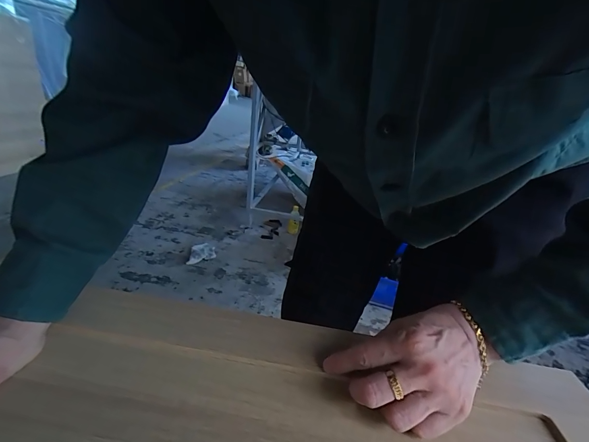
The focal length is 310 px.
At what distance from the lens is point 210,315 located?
311 mm

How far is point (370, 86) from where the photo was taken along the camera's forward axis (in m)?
0.178

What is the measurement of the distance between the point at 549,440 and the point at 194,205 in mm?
2114

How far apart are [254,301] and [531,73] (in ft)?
4.168

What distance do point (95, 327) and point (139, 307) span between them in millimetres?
37

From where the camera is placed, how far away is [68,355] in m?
0.258

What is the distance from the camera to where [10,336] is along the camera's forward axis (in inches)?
9.03

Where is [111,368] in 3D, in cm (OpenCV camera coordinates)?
(-14.8, 11.9, 25.2)

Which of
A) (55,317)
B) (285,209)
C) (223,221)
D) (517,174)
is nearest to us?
(55,317)

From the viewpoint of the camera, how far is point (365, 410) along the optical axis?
24.3 centimetres

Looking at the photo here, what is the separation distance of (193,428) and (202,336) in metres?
0.080

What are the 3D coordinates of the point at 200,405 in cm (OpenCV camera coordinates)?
(-7.0, 13.7, 23.2)

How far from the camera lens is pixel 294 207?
1872 mm

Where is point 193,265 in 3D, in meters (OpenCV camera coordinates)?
(-0.476, 0.208, 1.470)

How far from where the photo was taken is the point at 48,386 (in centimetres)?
23.3

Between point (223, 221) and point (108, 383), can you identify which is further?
point (223, 221)

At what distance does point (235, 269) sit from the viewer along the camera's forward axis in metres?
1.490

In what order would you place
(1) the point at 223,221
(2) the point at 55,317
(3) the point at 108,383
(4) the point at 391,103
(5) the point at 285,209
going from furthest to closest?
(5) the point at 285,209 → (1) the point at 223,221 → (2) the point at 55,317 → (3) the point at 108,383 → (4) the point at 391,103

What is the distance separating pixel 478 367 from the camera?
0.803 feet

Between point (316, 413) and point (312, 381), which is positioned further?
point (312, 381)

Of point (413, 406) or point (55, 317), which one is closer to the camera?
point (413, 406)

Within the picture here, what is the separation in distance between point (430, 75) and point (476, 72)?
0.069 feet

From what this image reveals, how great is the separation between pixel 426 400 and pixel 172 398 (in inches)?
7.29
